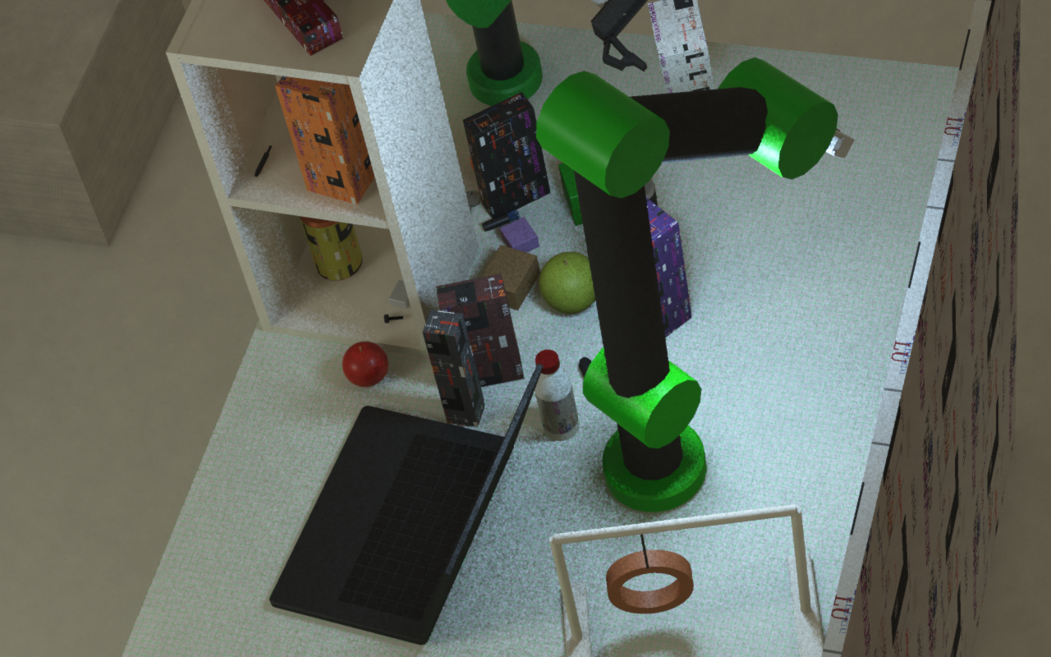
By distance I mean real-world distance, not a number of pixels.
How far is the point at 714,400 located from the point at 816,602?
0.343 metres

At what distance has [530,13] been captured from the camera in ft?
17.129

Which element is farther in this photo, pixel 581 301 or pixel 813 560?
pixel 581 301

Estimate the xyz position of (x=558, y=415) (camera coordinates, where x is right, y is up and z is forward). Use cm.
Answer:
(4.3, -11.2, 342.7)

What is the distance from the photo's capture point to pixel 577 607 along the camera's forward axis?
10.817ft

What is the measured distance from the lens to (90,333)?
15.996 feet

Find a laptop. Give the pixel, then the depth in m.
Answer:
[395, 522], 3.411 m

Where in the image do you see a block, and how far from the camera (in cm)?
[399, 296], 361.9 cm

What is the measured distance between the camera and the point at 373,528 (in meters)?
3.410

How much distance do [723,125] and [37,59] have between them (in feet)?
7.209

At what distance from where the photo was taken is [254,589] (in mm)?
3393

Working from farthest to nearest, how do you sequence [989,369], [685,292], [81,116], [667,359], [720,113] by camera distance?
[81,116]
[989,369]
[685,292]
[667,359]
[720,113]

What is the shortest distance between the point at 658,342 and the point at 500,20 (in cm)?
74.6

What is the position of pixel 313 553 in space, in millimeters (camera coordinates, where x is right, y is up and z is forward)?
(-270, -285, 3400)

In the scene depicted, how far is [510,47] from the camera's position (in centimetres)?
378.4

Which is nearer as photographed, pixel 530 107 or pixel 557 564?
pixel 557 564

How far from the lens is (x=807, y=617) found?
324.4 centimetres

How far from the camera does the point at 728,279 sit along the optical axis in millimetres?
3595

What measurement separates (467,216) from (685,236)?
29.9cm
